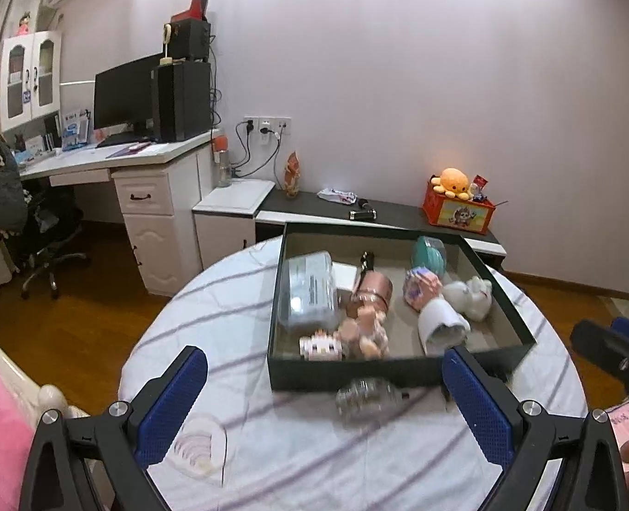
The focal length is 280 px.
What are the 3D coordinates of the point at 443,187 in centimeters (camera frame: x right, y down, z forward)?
(59.6, -32.0, 119.8)

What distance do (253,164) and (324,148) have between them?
381 millimetres

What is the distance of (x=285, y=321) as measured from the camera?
0.288 m

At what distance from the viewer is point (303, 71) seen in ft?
3.771

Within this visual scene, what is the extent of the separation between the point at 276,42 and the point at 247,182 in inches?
29.83

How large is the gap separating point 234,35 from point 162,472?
5.174 ft

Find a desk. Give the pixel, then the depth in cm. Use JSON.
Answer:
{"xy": [113, 161], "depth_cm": 90.9}

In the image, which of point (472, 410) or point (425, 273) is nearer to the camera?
point (472, 410)

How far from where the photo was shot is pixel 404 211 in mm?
1378

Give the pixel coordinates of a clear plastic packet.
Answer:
(308, 288)

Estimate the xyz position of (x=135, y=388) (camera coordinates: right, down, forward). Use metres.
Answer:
(-0.178, 0.129, 0.216)

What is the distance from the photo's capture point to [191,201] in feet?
3.836

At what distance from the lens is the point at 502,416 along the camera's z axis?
0.190 ft

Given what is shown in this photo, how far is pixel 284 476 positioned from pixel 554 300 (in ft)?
7.073

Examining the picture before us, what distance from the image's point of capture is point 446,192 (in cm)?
118.2

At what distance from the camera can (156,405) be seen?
6.6cm

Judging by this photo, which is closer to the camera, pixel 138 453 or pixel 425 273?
pixel 138 453

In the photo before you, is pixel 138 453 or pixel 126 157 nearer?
pixel 138 453

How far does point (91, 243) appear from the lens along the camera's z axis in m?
1.631
